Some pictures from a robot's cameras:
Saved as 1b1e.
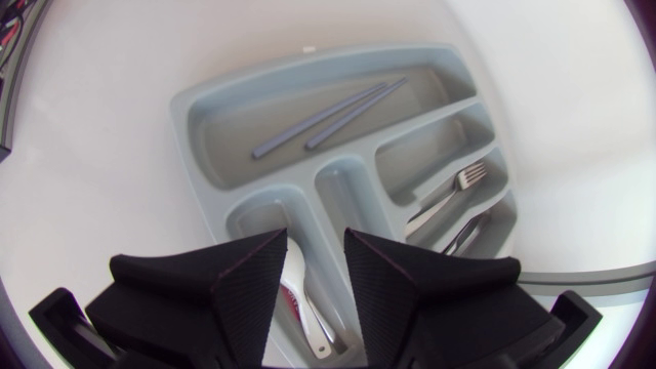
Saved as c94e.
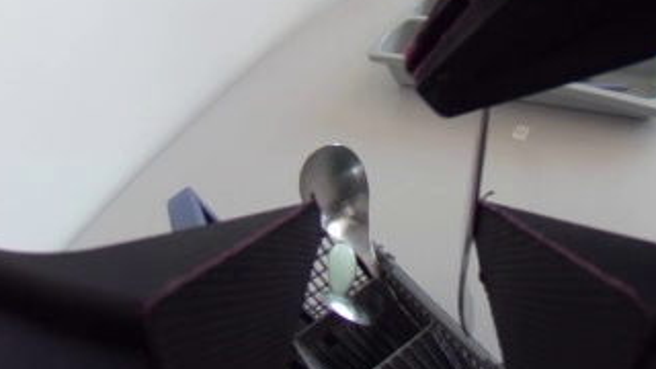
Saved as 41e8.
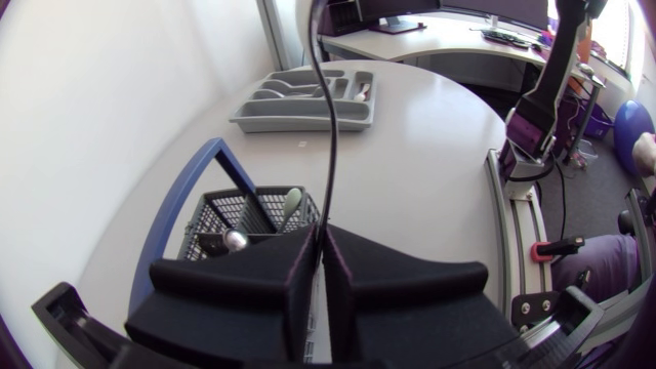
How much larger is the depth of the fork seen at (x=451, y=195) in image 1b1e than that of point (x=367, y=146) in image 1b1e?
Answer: 4 inches.
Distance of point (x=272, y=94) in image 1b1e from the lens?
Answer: 8 inches.
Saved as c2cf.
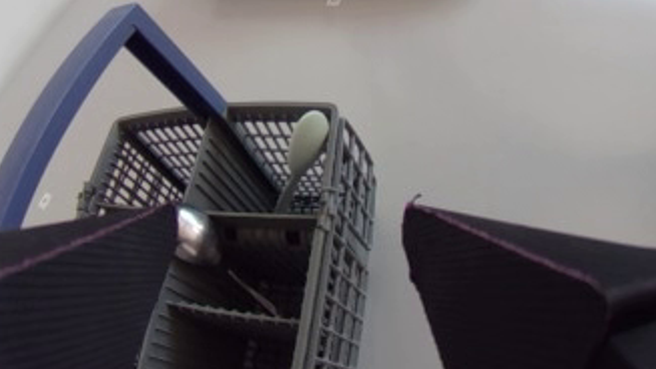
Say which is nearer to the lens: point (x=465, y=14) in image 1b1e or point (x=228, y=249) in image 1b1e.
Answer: Point (x=228, y=249) in image 1b1e.
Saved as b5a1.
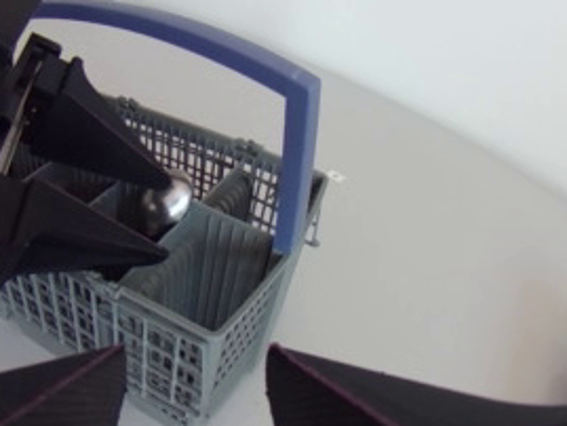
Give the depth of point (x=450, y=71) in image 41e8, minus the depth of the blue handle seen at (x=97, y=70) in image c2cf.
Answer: 66 inches.
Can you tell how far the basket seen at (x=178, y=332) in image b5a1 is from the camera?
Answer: 8 inches.
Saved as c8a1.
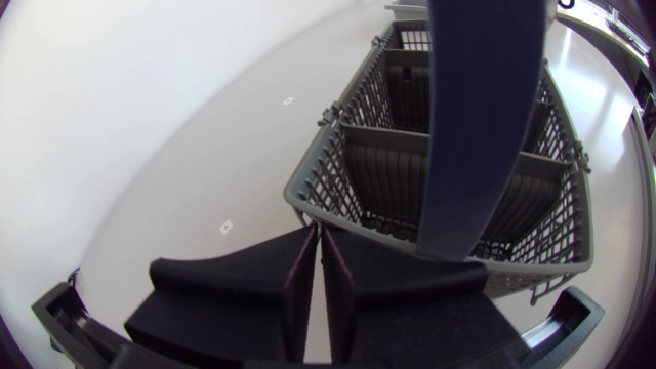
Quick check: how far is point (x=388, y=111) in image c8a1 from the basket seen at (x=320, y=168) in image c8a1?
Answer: 5 inches.
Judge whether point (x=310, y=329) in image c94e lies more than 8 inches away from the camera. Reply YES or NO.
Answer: YES.
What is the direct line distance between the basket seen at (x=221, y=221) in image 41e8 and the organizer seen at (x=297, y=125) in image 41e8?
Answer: 12 inches.
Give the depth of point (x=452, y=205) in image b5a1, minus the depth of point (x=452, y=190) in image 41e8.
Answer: 7 inches.
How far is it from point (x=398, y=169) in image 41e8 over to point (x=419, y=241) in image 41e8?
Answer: 6 inches.
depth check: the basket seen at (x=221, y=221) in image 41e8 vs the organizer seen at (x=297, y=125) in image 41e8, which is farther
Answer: The organizer.
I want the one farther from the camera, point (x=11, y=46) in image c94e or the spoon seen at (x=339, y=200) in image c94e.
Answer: Point (x=11, y=46) in image c94e.
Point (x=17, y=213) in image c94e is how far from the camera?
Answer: 23 inches.
